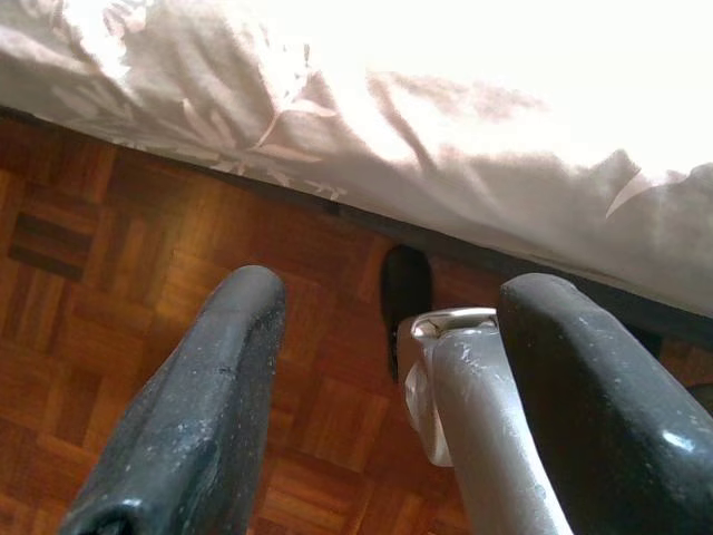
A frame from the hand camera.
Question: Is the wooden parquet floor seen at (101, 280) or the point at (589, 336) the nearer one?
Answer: The point at (589, 336)

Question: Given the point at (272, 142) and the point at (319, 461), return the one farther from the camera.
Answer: The point at (319, 461)

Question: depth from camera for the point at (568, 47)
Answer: Roughly 212 millimeters

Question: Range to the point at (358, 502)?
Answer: Roughly 736 millimeters

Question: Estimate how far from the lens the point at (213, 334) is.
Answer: Roughly 70 millimeters

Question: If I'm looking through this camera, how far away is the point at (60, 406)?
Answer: Roughly 766 millimeters

